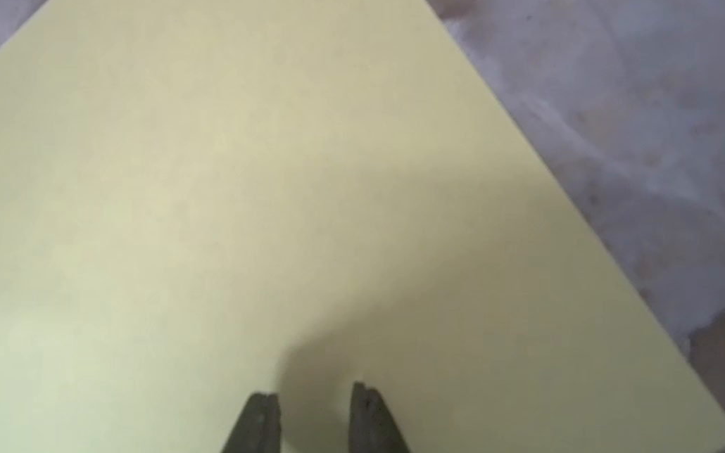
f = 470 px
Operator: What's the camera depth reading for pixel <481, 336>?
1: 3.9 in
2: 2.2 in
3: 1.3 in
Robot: 1
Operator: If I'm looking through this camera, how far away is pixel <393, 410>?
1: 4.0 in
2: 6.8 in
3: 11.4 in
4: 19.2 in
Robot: 1
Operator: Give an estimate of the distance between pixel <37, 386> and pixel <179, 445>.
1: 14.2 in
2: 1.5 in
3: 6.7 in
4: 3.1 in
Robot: 2
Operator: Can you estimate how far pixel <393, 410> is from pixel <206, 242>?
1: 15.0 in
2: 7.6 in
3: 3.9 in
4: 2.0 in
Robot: 4
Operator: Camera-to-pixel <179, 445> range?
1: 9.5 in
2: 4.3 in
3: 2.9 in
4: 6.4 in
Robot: 2
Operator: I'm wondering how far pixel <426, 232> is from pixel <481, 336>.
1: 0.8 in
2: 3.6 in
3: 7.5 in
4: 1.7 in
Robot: 1
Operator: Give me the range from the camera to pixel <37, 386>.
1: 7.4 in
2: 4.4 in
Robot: 2
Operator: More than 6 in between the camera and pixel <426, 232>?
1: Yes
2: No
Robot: 2
